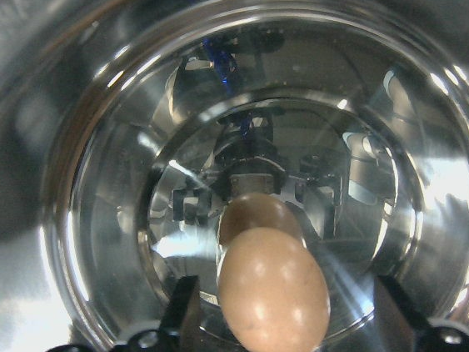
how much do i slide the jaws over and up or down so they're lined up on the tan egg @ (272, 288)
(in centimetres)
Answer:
Move 0.6 centimetres to the left and 1.3 centimetres up to align with the tan egg @ (272, 288).
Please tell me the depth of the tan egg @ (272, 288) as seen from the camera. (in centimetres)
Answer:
Roughly 13.5 centimetres from the viewpoint.
